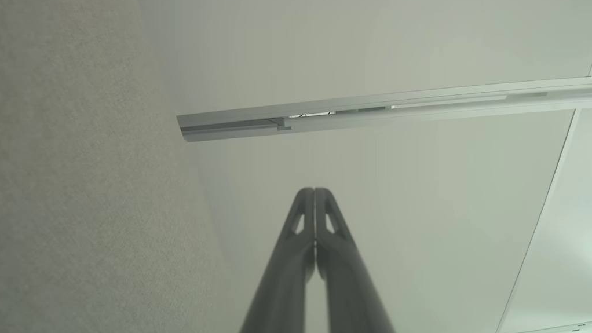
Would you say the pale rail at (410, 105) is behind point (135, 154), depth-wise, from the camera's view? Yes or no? yes
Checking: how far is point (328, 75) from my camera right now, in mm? 516 millimetres
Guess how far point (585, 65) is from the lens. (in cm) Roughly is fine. 47 centimetres
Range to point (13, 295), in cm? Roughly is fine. 15 centimetres
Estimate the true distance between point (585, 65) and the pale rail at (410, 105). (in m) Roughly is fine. 0.33 metres
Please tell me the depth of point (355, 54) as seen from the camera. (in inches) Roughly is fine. 19 inches
